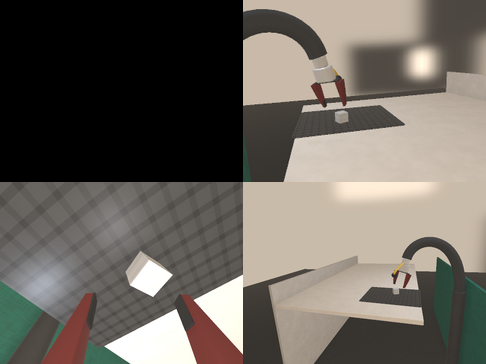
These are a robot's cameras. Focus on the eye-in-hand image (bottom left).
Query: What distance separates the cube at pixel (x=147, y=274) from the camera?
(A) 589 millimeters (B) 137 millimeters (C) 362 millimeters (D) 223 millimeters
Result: (B) 137 millimeters
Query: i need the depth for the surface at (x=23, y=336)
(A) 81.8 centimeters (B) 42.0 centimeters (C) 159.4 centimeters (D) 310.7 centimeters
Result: (B) 42.0 centimeters
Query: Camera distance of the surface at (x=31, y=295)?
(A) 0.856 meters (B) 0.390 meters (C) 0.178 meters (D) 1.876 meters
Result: (C) 0.178 meters
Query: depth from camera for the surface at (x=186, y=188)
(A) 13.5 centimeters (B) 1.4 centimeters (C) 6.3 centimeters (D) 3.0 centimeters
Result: (A) 13.5 centimeters
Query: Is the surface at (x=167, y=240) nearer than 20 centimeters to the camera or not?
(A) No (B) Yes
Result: (B) Yes
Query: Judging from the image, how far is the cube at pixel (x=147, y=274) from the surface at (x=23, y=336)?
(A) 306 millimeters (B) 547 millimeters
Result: (B) 547 millimeters
